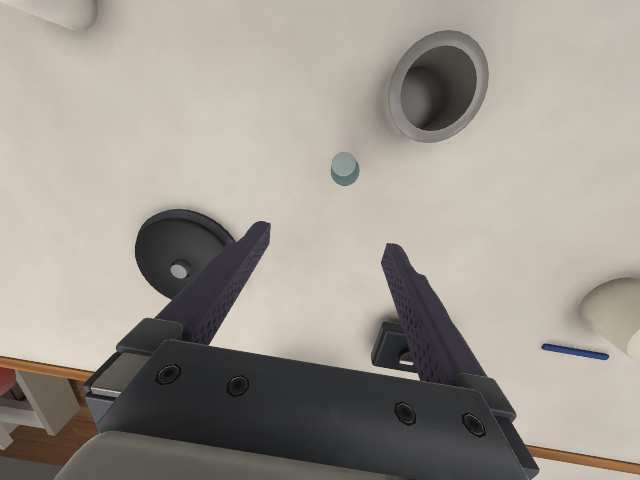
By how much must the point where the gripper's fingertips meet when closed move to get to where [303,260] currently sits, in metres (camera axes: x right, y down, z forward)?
(-0.035, 0.035, 0.265)

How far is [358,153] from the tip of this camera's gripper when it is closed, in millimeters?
231

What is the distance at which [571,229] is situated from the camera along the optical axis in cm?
37.6

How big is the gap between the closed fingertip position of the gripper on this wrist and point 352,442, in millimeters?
128

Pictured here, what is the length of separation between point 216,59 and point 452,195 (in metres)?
0.386

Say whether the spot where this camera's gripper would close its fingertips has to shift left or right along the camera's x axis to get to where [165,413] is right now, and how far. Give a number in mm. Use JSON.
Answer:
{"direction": "left", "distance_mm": 34}

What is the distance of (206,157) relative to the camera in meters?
0.369

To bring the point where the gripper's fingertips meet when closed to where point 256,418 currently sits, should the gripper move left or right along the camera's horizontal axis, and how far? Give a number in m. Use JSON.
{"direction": "left", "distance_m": 0.017}

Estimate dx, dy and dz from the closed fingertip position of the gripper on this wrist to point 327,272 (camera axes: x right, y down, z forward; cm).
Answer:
(0.9, 5.8, 27.2)

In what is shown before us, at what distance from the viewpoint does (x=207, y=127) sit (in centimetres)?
35.1

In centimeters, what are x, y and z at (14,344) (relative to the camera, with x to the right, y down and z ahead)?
(-75.8, 25.9, 58.8)

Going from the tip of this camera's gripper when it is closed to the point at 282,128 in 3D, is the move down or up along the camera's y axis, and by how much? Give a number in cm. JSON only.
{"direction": "up", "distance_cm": 16.4}

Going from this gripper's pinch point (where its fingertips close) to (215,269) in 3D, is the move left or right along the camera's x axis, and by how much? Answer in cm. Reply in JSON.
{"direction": "left", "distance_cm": 5.1}

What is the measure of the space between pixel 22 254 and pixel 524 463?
76.2 cm

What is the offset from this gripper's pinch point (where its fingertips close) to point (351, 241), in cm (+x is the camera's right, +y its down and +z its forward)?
(5.0, 0.0, 24.3)

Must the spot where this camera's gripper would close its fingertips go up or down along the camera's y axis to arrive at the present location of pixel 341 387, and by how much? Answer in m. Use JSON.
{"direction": "down", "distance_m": 0.032}

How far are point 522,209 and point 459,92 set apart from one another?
0.723 ft

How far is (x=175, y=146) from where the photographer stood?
1.198ft

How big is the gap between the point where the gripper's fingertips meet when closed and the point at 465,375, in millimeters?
110

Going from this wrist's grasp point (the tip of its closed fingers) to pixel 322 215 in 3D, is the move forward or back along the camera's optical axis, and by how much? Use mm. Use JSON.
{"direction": "forward", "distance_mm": 227}
